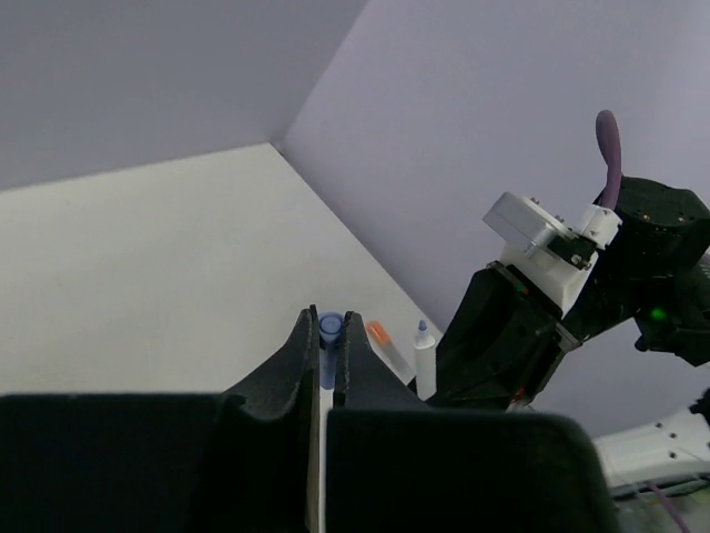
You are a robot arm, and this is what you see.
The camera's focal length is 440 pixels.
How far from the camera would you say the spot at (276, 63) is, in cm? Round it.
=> 74
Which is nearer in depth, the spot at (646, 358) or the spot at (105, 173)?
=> spot at (105, 173)
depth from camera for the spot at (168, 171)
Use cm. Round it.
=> 72
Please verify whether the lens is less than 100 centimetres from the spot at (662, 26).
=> Yes
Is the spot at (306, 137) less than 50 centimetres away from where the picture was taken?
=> No
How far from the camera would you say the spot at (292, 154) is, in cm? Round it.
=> 98
